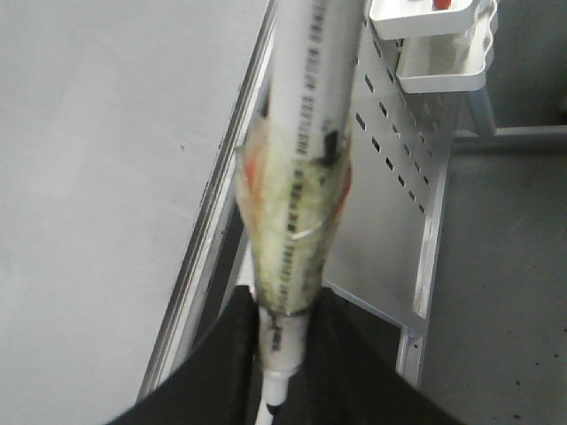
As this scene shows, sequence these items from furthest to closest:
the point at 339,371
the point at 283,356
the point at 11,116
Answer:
the point at 11,116 → the point at 283,356 → the point at 339,371

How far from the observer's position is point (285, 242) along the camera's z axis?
0.287 ft

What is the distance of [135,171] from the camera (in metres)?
0.179

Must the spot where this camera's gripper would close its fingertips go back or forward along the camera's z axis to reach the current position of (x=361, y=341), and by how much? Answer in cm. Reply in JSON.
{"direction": "back", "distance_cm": 3.0}

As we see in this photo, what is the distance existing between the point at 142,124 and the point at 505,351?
0.835 m

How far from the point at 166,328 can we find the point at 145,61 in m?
0.117

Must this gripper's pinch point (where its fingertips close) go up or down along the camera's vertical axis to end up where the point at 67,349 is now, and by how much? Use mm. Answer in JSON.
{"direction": "down", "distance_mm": 23}

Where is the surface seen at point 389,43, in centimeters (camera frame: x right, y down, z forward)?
(10.4, -15.0, 43.5)

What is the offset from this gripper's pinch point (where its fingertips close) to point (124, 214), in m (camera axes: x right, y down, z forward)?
(-0.064, -0.025, 0.060)

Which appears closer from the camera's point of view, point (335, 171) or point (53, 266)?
point (335, 171)

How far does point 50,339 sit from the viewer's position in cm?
15.3

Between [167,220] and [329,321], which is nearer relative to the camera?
[329,321]

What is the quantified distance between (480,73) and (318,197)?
0.403 meters

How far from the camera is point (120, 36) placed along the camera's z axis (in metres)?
0.171

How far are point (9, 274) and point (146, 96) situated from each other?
0.085m

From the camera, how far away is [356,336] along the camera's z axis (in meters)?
0.089

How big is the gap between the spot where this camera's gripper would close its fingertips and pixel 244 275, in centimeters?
13.5

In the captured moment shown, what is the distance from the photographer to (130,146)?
0.582ft

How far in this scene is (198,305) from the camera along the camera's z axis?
0.691 ft

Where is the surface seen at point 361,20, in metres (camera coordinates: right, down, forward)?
(0.012, -0.027, 0.069)

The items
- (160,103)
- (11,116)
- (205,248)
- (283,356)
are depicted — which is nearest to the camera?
(283,356)

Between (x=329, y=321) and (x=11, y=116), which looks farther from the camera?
(x=11, y=116)

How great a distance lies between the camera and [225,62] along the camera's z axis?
0.223 metres

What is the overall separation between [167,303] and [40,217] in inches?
2.80

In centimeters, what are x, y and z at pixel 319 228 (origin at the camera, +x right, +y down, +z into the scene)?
(0.7, 0.7, 8.7)

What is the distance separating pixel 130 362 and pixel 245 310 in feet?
0.366

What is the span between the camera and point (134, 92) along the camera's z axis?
0.178 metres
